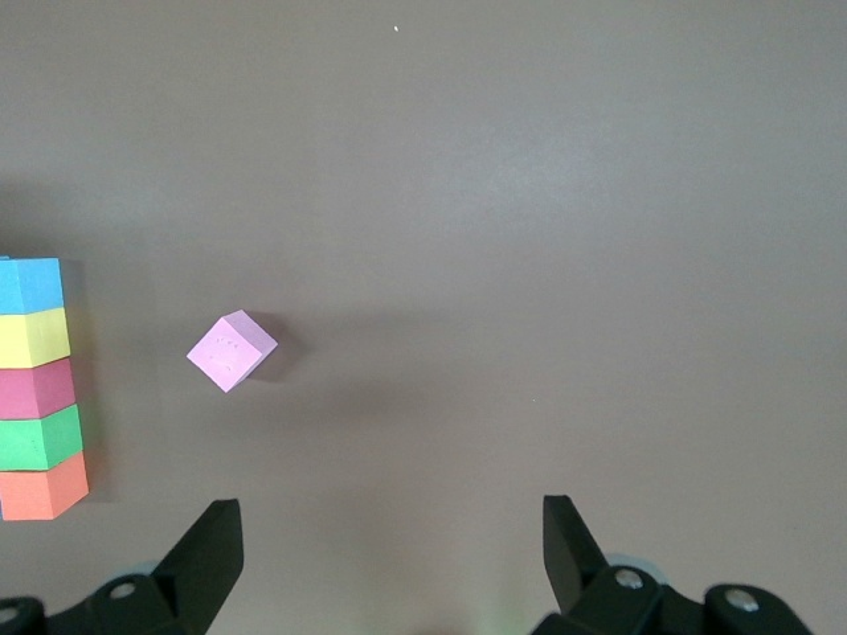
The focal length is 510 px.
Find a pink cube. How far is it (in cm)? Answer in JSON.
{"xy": [236, 344], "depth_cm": 55.8}
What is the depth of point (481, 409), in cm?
62.6
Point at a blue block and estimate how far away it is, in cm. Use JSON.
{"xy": [31, 281], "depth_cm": 57.0}
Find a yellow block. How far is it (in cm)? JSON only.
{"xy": [33, 338], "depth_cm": 57.1}
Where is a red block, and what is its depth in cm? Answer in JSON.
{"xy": [33, 393], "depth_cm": 57.0}
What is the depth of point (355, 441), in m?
0.636
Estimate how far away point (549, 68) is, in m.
0.561
